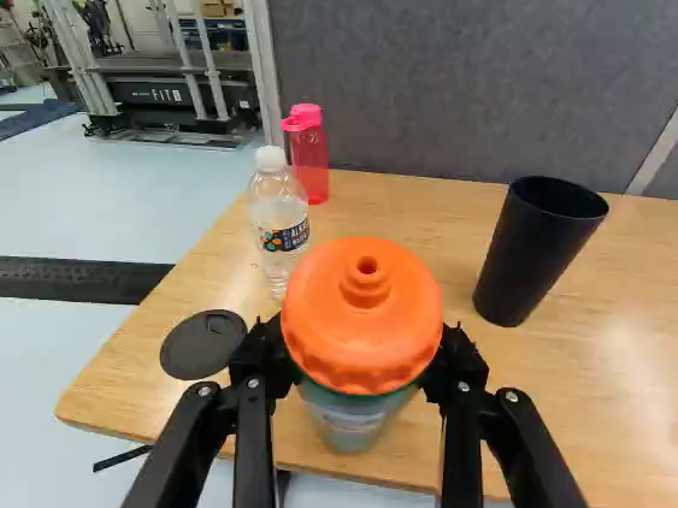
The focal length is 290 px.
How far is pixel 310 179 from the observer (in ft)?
1.779

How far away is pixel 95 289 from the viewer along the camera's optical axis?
135.4cm

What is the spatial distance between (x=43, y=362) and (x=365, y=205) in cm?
136.3

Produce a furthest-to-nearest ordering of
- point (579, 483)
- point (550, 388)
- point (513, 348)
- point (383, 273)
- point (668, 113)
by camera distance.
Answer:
point (668, 113), point (513, 348), point (550, 388), point (579, 483), point (383, 273)

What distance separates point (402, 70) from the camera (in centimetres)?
57.4

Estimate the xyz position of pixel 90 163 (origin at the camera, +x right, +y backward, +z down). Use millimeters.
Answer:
(-2021, -2463, -741)

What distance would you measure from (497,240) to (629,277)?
0.976 feet

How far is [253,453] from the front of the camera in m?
0.096

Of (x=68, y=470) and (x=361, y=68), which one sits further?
(x=68, y=470)

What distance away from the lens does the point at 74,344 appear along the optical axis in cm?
115.7

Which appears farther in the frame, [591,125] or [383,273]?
[591,125]

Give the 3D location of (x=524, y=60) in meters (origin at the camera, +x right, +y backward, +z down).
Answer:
(0.350, -0.525, -0.366)

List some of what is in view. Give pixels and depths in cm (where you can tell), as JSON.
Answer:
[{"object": "red bottle", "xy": [307, 153], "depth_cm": 51.2}, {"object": "black cup", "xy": [536, 249], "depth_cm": 26.4}, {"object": "clear water bottle", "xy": [279, 219]}]

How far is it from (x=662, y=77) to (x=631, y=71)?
64 mm

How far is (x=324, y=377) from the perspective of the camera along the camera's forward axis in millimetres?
105

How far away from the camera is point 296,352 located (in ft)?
0.362

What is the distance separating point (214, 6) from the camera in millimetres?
4447

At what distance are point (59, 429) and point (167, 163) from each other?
2050mm
